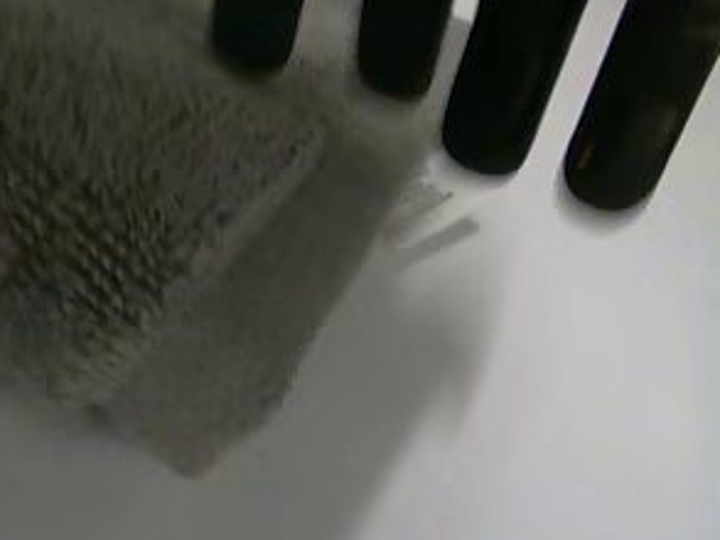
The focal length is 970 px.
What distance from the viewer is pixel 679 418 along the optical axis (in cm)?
23.1

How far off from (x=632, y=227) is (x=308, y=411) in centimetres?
15.9

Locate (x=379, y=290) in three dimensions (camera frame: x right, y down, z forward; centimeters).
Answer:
(0.4, 0.4, 19.5)

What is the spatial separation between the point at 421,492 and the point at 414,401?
19 millimetres

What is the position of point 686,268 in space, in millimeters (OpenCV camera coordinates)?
(94, 0, 291)

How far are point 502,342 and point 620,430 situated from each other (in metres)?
0.033

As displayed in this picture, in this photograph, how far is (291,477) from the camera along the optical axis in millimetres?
151

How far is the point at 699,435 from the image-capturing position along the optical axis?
9.12 inches

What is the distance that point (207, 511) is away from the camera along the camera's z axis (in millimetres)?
138

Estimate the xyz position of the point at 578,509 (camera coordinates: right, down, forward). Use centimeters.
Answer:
(4.1, 4.6, 18.8)

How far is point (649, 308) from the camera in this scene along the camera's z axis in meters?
0.259

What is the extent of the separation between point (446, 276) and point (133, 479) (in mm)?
97

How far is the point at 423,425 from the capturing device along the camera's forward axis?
17.7 cm

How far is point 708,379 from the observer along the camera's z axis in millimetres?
253

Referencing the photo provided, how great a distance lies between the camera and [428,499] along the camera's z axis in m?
0.165

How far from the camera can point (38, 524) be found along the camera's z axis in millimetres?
122
